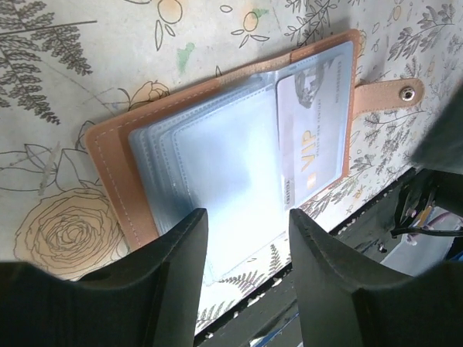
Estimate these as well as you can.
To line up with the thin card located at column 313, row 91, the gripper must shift right.
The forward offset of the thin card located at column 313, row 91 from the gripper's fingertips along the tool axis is 0.065 metres.
